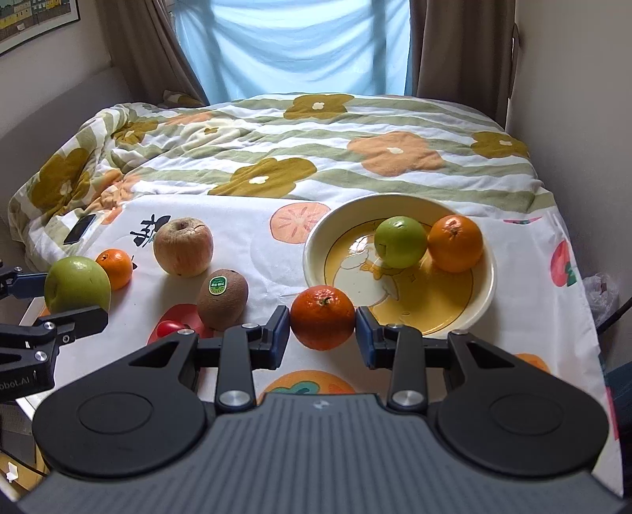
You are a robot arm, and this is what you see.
depth reading for the phone at (80, 229)	73cm.
the kiwi at (222, 293) distance from lens	27cm.
depth reading for the yellow bowl at (316, 241)	31cm.
measured depth of the green apple at (400, 241)	28cm.
front-most of point (284, 9), the brownish apple at (183, 245)	The brownish apple at (183, 245).
